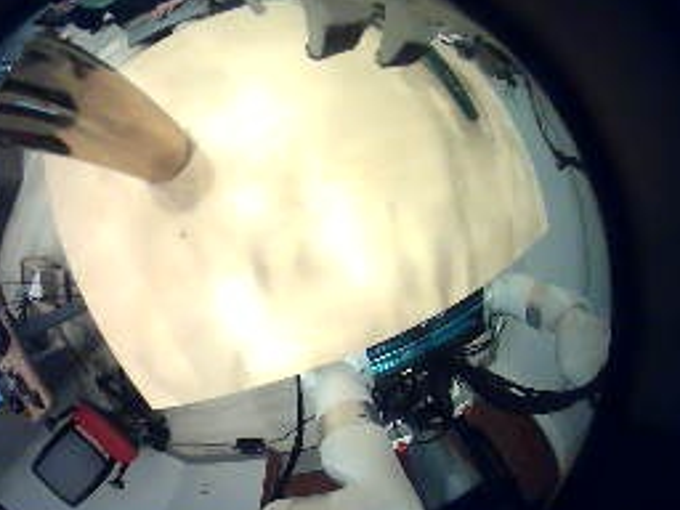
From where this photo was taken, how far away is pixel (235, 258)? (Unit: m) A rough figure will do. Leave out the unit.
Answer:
0.26
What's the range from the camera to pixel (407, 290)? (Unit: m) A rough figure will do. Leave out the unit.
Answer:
0.34
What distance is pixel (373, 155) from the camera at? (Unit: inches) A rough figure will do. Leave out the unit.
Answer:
12
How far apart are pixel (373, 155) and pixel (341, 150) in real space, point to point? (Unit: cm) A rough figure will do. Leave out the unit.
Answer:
5
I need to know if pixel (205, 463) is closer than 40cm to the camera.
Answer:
No
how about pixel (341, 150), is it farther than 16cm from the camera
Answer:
Yes
